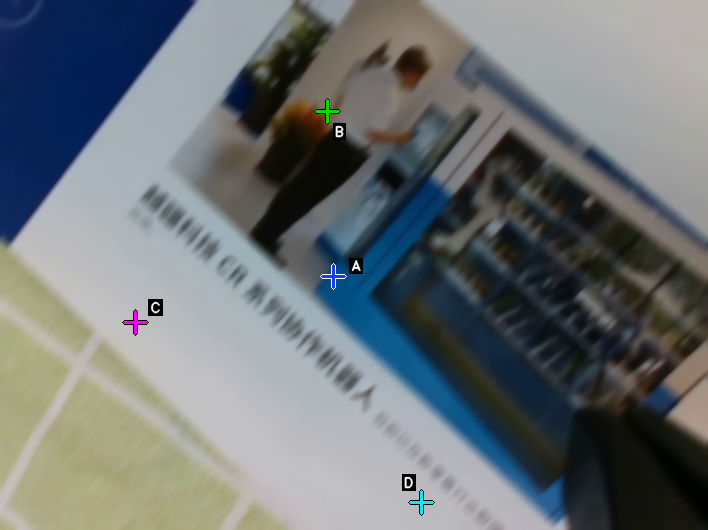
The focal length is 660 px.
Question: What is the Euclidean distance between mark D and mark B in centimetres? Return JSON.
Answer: {"answer_cm": 8.2}

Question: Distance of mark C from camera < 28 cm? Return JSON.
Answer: {"answer": true}

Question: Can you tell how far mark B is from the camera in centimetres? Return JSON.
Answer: {"answer_cm": 13.7}

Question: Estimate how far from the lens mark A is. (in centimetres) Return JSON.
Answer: {"answer_cm": 13.7}

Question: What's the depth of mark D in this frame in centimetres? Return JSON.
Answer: {"answer_cm": 13.4}

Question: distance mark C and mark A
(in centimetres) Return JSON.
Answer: {"answer_cm": 4.6}

